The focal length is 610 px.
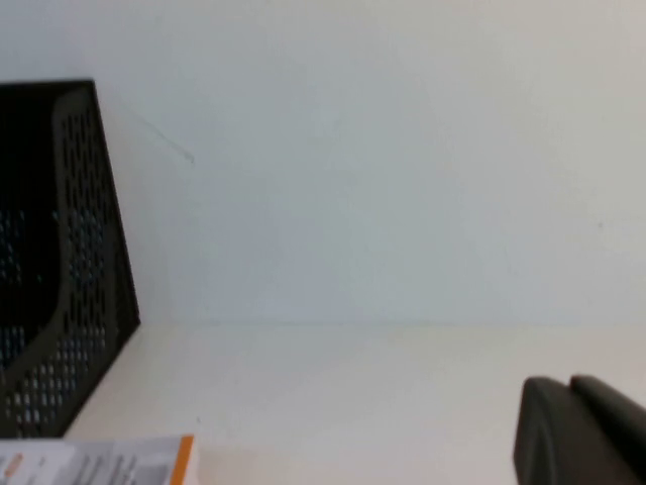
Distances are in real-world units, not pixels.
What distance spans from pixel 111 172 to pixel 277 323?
0.757ft

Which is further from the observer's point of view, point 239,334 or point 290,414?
point 239,334

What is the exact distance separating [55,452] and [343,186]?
1.101 ft

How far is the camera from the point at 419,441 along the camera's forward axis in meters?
0.495

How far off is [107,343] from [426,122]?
0.372m

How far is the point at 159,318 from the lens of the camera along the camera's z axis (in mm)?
675

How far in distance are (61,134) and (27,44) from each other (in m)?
0.099

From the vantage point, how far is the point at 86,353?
562mm

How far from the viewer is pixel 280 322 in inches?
26.27

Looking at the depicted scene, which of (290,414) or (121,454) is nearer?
(121,454)

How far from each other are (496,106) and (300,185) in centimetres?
19.3

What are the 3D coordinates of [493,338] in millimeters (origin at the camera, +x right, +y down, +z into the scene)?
(177, 85, 630)

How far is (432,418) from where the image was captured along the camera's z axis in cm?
51.9

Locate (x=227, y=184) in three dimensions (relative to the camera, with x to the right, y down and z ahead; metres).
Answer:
(-0.091, -0.070, 0.599)

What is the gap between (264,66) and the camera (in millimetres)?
548

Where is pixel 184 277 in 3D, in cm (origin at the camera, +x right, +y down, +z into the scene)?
(-14.5, 2.3, 64.9)

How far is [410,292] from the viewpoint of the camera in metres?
0.641

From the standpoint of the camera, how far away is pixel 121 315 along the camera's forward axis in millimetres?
634

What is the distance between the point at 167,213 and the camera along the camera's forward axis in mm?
617

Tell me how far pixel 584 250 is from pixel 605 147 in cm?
10.4

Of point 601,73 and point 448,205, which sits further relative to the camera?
point 448,205

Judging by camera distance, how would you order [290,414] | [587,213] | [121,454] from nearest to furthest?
[121,454]
[290,414]
[587,213]

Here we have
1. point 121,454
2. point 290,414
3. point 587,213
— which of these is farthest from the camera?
point 587,213
